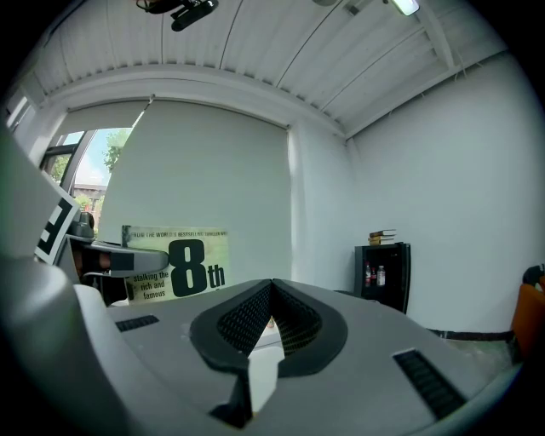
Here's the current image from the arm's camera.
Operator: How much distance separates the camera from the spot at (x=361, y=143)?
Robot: 5.4 ft.
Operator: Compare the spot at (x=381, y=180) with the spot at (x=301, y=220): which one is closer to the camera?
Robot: The spot at (x=301, y=220).
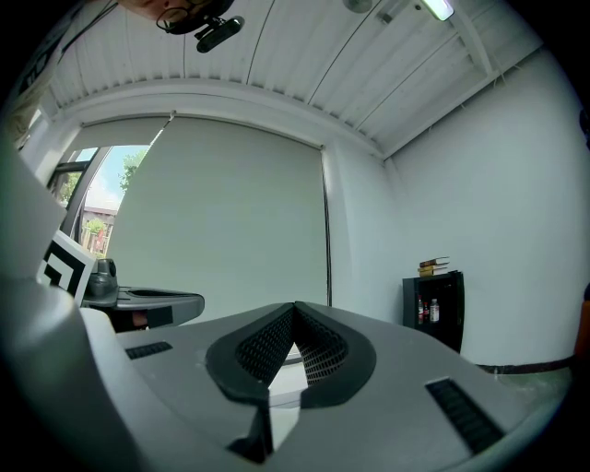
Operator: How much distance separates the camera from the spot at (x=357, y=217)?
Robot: 3.8 ft.
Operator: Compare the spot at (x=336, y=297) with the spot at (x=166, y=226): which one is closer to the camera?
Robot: The spot at (x=166, y=226).
